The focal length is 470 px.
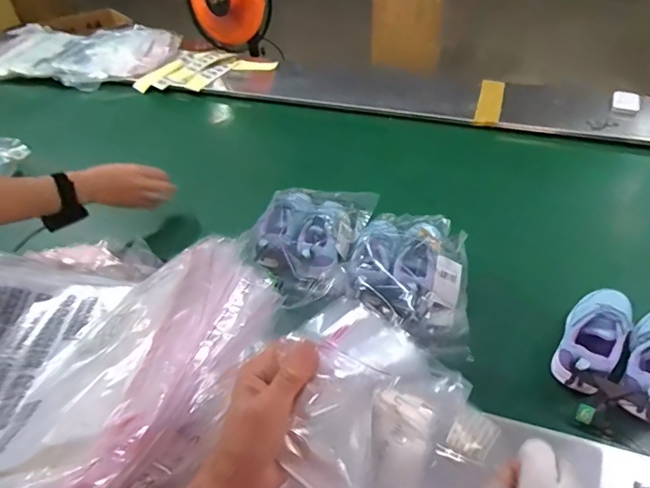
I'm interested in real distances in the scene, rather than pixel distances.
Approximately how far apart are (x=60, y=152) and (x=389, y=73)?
4.855ft

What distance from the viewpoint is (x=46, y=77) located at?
4.435ft

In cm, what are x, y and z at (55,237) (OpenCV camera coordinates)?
(-46.7, -1.2, 84.4)

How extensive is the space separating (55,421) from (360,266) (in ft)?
1.406

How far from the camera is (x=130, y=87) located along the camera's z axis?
52.29 inches

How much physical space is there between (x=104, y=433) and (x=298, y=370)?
0.171 meters

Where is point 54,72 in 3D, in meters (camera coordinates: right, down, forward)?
(-0.748, -0.475, 1.341)

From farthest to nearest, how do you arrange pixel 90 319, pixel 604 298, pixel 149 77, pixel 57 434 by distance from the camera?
pixel 149 77 → pixel 604 298 → pixel 90 319 → pixel 57 434

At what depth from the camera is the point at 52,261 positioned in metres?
0.638

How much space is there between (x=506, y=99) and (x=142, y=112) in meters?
0.972

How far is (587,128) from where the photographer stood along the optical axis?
42.11 inches

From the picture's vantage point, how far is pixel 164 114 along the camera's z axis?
1354 mm

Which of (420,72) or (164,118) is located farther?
(420,72)

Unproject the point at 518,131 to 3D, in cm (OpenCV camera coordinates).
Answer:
(45.9, -26.7, 109.7)

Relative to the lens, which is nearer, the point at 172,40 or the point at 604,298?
the point at 604,298

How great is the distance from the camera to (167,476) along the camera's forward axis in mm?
383

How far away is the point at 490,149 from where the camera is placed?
110.3 cm

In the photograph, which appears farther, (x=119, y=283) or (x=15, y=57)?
(x=15, y=57)

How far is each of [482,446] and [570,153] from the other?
893 mm

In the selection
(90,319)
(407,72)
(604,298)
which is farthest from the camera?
(407,72)

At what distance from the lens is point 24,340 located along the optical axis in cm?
56.2

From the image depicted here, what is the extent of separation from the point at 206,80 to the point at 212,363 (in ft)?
3.531

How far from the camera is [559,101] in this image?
3.542ft
